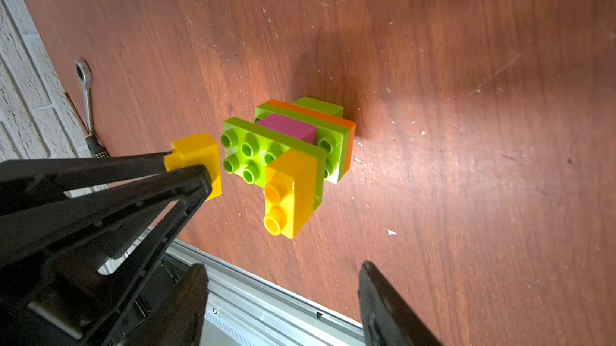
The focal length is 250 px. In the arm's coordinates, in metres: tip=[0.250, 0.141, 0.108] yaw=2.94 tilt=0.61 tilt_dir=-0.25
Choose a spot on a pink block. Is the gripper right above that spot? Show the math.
Pink block: pixel (279, 123)
Spot straight below the gripper: (371, 161)
Gap right in the image ≈ -0.042 m
Gap up in the image ≈ 0.032 m
Image right, in the arm's axes = (cos(yaw), sin(yaw)) = (cos(2.94), sin(2.94)) = (-0.980, 0.200)
Image up, in the arm's axes = (-sin(yaw), cos(yaw)) = (-0.200, -0.980)
Move = gap right · image right + gap up · image up = -0.042 · (-0.980, 0.200) + 0.032 · (-0.200, -0.980) = (0.035, -0.040) m
Target = tip + move = (0.250, 0.141) + (0.035, -0.040) = (0.285, 0.101) m
Distance to move = √(0.035² + (-0.040)²) = 0.053 m
Lined up (within 0.02 m)? 0.053 ≥ 0.02, so no
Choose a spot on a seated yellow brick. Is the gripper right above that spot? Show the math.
Seated yellow brick: pixel (289, 185)
Spot straight below the gripper: (371, 161)
Gap right in the image ≈ -0.011 m
Gap up in the image ≈ 0.026 m, after correcting for the viewing angle (in raw pixels, the point is below the landing spot)
Image right, in the arm's axes = (cos(yaw), sin(yaw)) = (cos(2.94), sin(2.94)) = (-0.980, 0.200)
Image up, in the arm's axes = (-sin(yaw), cos(yaw)) = (-0.200, -0.980)
Move = gap right · image right + gap up · image up = -0.011 · (-0.980, 0.200) + 0.026 · (-0.200, -0.980) = (0.006, -0.028) m
Target = tip + move = (0.250, 0.141) + (0.006, -0.028) = (0.256, 0.113) m
Distance to move = √(0.006² + (-0.028)²) = 0.029 m
Lined up (within 0.02 m)? 0.029 ≥ 0.02, so no
